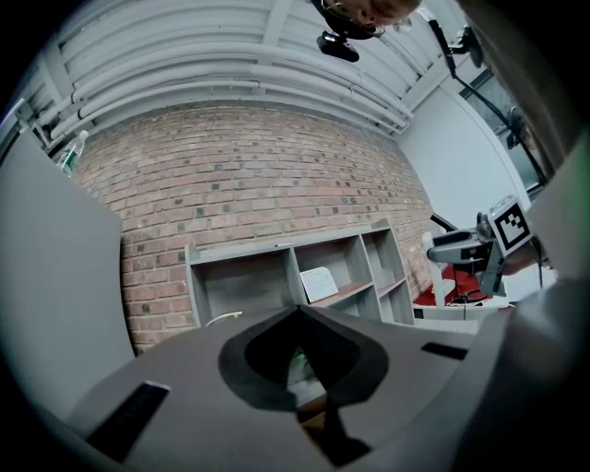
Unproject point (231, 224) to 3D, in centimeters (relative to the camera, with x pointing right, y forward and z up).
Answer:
(-26.1, 54.7, 4.8)

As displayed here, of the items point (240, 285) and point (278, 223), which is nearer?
point (240, 285)

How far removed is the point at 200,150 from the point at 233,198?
0.378 metres

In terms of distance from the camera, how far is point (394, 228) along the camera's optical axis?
87.7cm

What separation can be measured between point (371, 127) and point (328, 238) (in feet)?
6.291

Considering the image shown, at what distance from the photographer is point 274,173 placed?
68.6 cm

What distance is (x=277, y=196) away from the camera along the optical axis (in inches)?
25.70

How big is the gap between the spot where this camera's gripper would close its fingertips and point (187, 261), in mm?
377

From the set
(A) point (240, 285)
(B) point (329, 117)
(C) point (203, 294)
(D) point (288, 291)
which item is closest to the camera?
(C) point (203, 294)

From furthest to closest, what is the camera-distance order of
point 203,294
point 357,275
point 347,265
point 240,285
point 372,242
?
point 372,242
point 347,265
point 357,275
point 240,285
point 203,294

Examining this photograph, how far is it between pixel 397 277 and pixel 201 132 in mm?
1403

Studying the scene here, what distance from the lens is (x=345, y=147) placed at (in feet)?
3.231

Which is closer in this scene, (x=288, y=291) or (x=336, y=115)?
(x=288, y=291)

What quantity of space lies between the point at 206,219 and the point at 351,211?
29.54 inches

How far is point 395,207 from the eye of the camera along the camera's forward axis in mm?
958

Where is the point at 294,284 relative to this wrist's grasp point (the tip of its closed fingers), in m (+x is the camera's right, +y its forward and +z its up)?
(-0.008, 0.346, -0.112)

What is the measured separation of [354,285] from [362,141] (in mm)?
1356

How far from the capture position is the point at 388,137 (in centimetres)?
151.2

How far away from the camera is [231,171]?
0.616 meters

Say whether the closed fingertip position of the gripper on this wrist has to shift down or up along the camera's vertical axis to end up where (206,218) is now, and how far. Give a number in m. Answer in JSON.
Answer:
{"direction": "up", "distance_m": 0.129}

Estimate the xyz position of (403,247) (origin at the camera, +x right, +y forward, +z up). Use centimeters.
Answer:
(78.9, 85.4, -8.4)

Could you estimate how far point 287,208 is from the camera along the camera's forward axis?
2.127 ft

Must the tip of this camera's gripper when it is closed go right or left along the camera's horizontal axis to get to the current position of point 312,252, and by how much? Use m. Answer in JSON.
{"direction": "right", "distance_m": 0.069}

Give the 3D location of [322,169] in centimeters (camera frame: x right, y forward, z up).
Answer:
(17.2, 80.7, 41.8)

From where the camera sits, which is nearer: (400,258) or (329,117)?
(400,258)

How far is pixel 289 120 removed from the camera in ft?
2.906

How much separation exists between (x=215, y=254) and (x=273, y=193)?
382 millimetres
